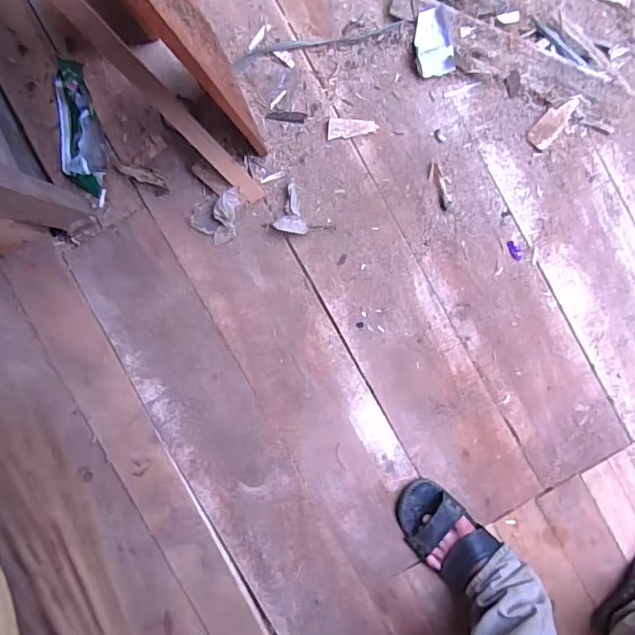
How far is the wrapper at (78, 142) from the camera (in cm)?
81.2
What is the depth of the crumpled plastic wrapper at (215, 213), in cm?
81.6
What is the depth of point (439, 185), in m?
0.831
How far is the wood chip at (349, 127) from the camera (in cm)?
82.9
